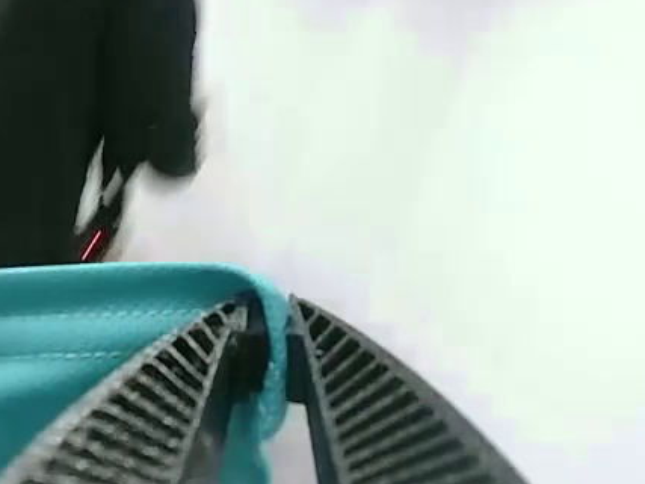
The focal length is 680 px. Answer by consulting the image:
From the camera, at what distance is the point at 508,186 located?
700mm

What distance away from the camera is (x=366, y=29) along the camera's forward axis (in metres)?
0.91

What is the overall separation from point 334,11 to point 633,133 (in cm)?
49.7

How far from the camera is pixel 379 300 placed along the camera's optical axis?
81.5 centimetres

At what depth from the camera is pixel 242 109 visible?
1093 mm

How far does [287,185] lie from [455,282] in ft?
1.12

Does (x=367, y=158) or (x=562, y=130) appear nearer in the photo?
(x=562, y=130)

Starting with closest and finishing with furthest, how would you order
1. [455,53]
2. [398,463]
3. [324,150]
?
[398,463], [455,53], [324,150]

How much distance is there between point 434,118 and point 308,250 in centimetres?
25.3

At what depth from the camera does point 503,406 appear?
0.66 meters

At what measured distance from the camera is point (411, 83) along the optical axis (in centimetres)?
83.4

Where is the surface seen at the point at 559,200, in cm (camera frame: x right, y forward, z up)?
(22.4, 65.1, 4.0)

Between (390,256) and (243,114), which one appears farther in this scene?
(243,114)

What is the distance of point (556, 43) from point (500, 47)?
0.07 meters

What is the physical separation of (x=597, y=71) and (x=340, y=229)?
37.0 cm

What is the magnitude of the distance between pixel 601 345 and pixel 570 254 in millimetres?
86

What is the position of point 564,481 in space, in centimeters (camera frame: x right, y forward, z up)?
(20.1, 59.2, -19.8)

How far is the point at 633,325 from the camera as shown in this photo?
1.878ft

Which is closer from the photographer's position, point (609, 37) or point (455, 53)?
point (609, 37)

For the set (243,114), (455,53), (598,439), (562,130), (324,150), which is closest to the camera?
(598,439)

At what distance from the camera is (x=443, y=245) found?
75.3cm

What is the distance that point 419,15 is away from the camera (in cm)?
84.3

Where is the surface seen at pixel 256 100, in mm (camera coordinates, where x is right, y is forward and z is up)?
(-105, 1069, 223)
